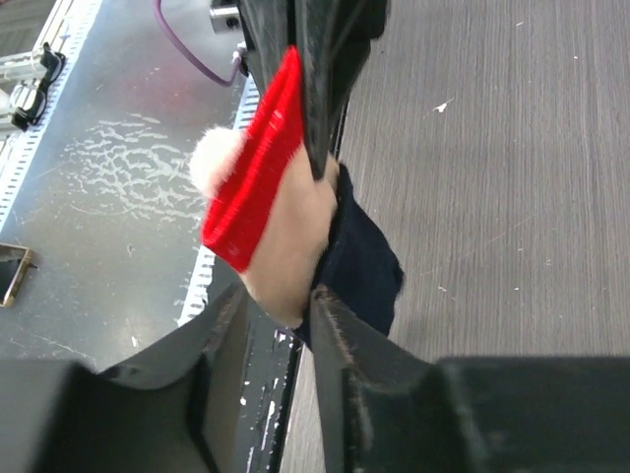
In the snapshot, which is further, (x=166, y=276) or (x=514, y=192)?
(x=166, y=276)

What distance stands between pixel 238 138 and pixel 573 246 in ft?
1.11

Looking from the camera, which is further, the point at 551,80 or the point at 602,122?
the point at 551,80

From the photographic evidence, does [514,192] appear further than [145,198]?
No

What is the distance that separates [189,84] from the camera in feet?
1.86

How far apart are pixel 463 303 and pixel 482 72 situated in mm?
243

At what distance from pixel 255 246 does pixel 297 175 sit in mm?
30

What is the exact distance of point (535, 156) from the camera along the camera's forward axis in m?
0.40

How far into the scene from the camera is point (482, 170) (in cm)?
40.8

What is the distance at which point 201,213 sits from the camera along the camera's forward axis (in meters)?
0.48

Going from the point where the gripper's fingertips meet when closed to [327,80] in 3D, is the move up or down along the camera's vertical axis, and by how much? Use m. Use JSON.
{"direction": "up", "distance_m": 0.070}

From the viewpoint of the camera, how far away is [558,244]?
366 millimetres

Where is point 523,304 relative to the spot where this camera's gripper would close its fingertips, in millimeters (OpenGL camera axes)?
(182, -35, -207)

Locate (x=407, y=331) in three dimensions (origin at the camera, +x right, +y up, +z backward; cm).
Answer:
(7.9, -8.2, -37.3)

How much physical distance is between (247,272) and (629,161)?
1.276 ft

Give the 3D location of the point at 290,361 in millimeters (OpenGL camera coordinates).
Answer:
(-23, -115, -390)

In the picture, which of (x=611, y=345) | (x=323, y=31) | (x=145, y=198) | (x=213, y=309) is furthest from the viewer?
(x=145, y=198)

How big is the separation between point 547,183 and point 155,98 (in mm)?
489

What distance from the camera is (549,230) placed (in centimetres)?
37.2

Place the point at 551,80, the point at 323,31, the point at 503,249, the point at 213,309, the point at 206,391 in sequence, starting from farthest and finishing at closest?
the point at 551,80 > the point at 503,249 > the point at 323,31 > the point at 213,309 > the point at 206,391

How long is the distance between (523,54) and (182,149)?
39.1 centimetres

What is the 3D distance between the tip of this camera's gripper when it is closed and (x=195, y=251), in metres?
0.34

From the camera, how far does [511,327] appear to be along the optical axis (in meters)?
0.35

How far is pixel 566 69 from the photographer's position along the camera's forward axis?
42.4cm

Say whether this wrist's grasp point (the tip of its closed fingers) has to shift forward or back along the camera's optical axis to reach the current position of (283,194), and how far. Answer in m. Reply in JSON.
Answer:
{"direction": "back", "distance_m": 0.019}

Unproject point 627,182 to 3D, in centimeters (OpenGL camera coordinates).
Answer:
(25.8, 4.4, -36.9)

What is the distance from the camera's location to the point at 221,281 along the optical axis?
43.9 cm
